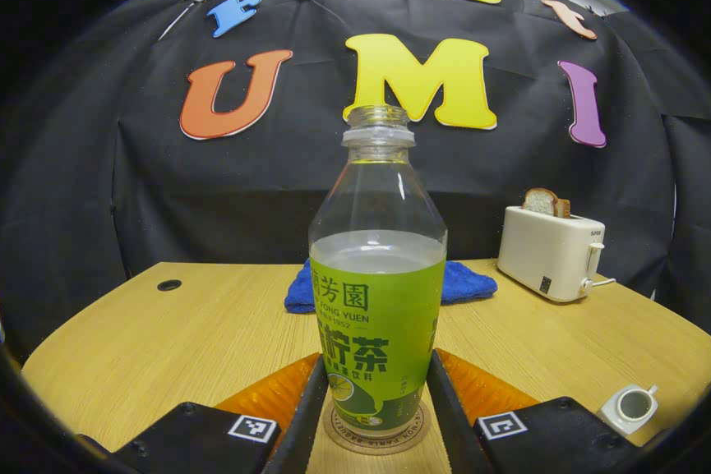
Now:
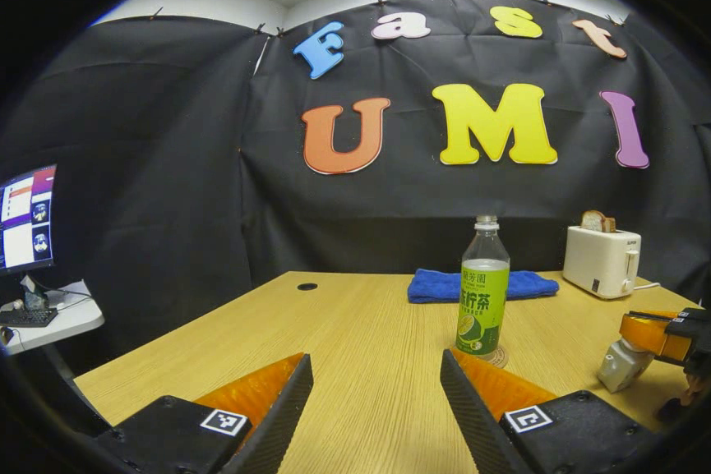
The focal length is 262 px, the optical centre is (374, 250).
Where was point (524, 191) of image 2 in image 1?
[450, 160]
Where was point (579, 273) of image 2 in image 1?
[521, 267]
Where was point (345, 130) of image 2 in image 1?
[232, 87]
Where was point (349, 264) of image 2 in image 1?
[225, 254]
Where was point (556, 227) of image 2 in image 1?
[490, 207]
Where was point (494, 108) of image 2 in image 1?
[422, 60]
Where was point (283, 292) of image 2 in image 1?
[139, 295]
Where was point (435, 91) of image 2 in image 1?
[350, 41]
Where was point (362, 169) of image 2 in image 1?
[242, 131]
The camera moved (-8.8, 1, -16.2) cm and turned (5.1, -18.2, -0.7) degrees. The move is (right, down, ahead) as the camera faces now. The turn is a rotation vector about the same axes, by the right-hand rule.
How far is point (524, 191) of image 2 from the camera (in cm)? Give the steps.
In image 1: (450, 160)
Lens distortion: too large to triangulate
Depth ~ 62.2 cm
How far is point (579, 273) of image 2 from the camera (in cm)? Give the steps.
In image 1: (521, 267)
Lens distortion: too large to triangulate
Depth ~ 49.9 cm
